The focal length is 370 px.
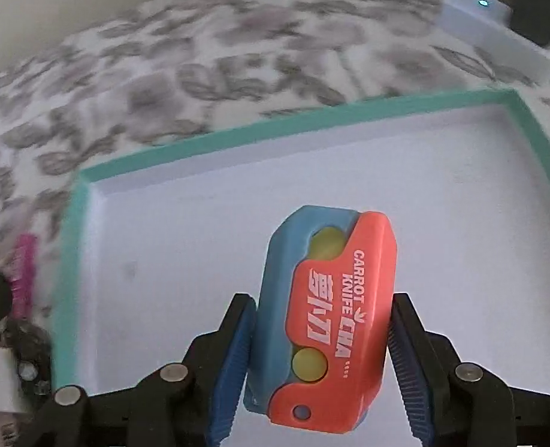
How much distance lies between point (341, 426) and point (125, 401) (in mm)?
62

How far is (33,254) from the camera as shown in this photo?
0.782 feet

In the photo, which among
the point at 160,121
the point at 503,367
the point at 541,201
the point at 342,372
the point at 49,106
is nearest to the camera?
the point at 342,372

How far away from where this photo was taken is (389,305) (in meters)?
0.108

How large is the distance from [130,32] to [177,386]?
1.311ft

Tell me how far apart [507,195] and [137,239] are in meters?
0.230

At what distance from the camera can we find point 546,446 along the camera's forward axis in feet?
0.178

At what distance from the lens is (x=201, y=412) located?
73 mm

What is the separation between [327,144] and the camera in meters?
0.224

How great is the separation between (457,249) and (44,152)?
340mm

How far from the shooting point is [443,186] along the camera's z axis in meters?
0.200

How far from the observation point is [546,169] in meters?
0.176

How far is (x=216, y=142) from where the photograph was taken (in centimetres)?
21.6

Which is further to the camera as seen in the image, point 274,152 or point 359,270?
point 274,152

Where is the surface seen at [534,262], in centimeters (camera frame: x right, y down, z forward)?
(14.4, 2.4, 16.9)

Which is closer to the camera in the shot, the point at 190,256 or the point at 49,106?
the point at 190,256

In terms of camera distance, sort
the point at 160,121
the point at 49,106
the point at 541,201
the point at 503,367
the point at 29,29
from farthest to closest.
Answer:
1. the point at 29,29
2. the point at 49,106
3. the point at 160,121
4. the point at 541,201
5. the point at 503,367

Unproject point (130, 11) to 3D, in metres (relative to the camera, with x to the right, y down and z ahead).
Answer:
(-0.189, -0.260, 0.381)

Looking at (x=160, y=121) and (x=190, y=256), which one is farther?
(x=160, y=121)

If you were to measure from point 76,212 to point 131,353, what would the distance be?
0.308ft

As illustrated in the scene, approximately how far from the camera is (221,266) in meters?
0.205

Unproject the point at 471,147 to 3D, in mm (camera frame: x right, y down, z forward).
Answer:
(125, -48, 207)

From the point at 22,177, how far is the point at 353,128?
11.54 inches
